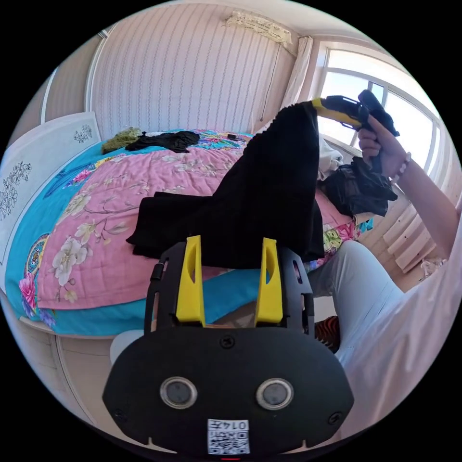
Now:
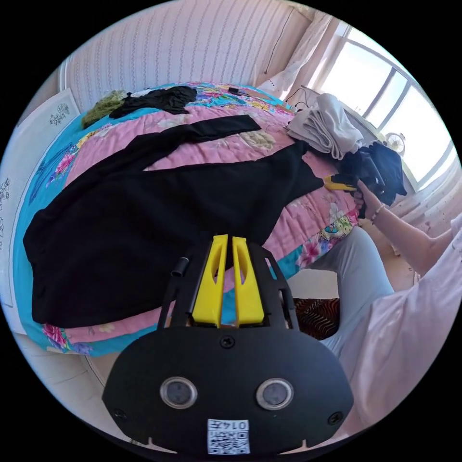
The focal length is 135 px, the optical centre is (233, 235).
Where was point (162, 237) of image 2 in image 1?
[143, 230]
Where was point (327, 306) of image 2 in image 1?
[322, 326]
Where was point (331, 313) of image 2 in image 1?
[328, 333]
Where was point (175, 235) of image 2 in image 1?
[153, 229]
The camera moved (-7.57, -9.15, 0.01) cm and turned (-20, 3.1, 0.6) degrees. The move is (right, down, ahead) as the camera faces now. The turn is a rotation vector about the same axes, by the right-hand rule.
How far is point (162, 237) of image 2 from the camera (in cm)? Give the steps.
In image 1: (143, 230)
Lens distortion: too large to triangulate
Estimated depth ~ 21.1 cm
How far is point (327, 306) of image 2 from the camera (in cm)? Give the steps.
In image 1: (322, 326)
Lens distortion: too large to triangulate
Estimated depth ~ 31.4 cm
